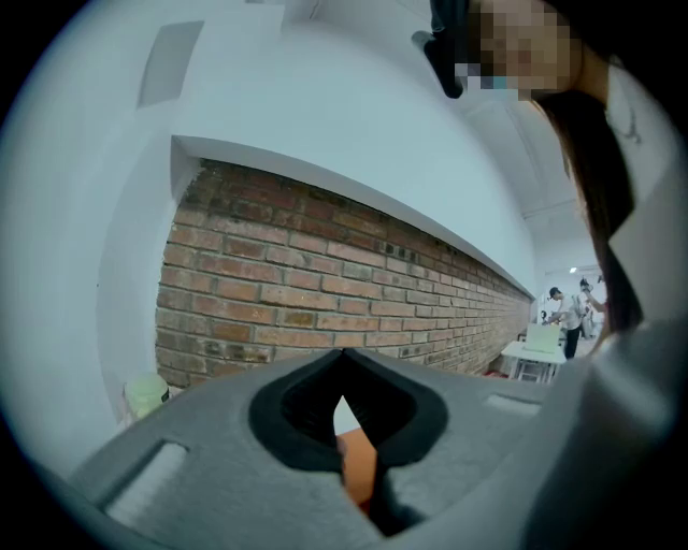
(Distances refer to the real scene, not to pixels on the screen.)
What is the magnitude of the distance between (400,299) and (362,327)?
0.659 ft

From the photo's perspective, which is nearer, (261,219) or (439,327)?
(261,219)

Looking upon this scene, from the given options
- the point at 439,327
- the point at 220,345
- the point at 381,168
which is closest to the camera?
the point at 220,345

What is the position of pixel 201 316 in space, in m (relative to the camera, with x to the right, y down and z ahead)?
(-0.382, 0.118, 0.347)

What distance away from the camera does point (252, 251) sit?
1.380 ft

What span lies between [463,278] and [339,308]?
84.9 centimetres

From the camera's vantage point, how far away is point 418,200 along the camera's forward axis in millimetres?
515

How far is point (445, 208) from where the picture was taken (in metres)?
0.594

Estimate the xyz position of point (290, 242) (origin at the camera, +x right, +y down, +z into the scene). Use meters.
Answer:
(-0.158, -0.091, 0.469)

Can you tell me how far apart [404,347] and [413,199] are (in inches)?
22.99

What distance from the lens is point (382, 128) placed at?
0.475 m

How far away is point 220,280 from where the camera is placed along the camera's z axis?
0.379 m

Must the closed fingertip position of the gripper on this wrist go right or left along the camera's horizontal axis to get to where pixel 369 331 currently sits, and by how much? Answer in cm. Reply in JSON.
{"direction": "right", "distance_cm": 8.5}

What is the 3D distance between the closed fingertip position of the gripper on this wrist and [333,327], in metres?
0.417

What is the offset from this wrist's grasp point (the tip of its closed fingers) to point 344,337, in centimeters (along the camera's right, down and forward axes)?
(-0.5, 16.5, 40.9)

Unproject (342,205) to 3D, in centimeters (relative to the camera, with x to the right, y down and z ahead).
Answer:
(-0.4, -23.8, 55.1)

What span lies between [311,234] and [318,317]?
26.0 cm

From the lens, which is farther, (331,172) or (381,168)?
(381,168)

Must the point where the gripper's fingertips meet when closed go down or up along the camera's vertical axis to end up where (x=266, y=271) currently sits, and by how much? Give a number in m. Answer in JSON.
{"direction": "up", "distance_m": 0.057}

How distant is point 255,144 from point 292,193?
0.195 metres

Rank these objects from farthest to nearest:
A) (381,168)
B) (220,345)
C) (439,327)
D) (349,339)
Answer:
(439,327) > (349,339) > (381,168) > (220,345)

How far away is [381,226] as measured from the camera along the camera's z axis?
0.617 metres

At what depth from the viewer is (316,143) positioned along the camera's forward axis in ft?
1.192

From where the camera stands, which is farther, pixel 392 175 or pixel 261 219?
pixel 392 175

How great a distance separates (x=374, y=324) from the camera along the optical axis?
0.572 m

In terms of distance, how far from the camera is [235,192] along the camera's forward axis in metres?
0.404

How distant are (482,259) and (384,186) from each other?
872 mm
